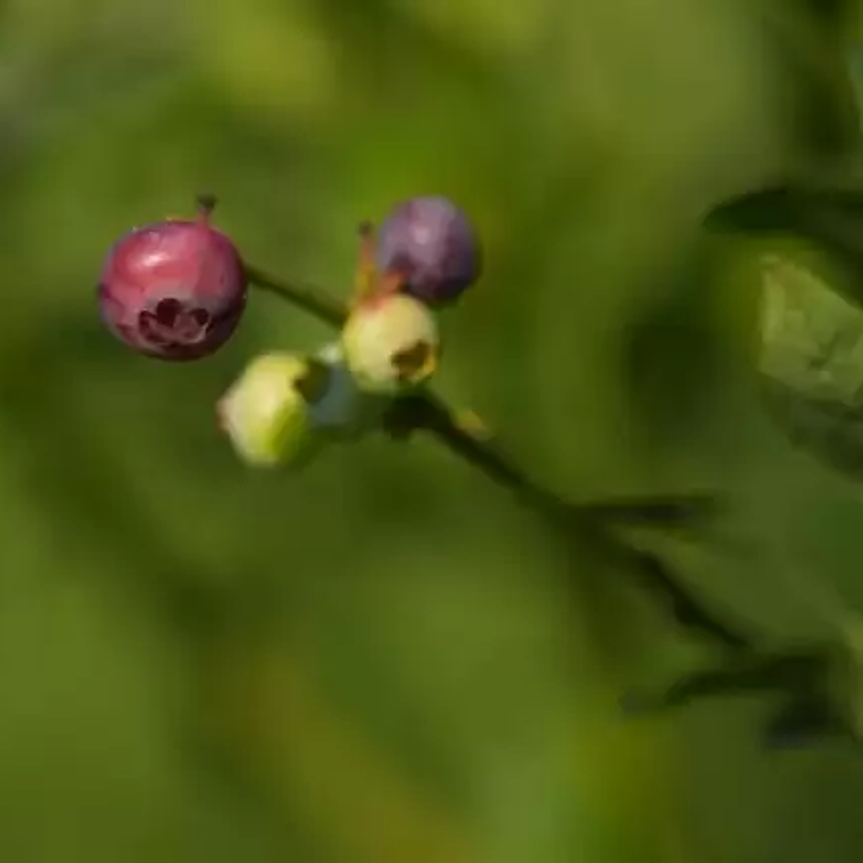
From the image, the width of the berry cluster @ <295, 386> is estimated at 1.1 inches.
Seen from the camera, the berry cluster @ <295, 386> lies at a depth of 8.7 inches.
The span of the purple blueberry @ <174, 287> from edge to edge is 0.5 inches.
